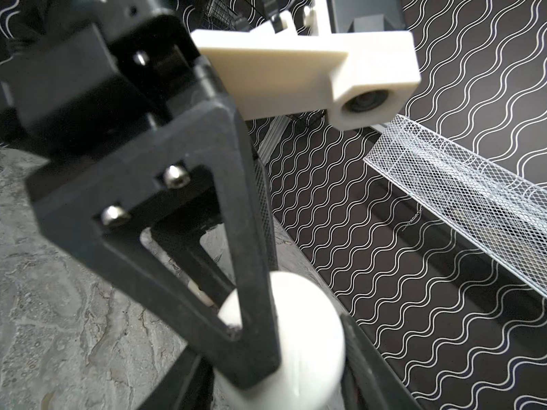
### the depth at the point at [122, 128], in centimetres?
7.0

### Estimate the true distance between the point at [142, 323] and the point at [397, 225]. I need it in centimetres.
54.9

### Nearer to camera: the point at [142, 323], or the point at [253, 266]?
point at [253, 266]

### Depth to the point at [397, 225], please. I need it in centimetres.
55.8

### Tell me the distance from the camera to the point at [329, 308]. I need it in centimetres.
8.3

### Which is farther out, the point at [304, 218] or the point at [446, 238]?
point at [304, 218]

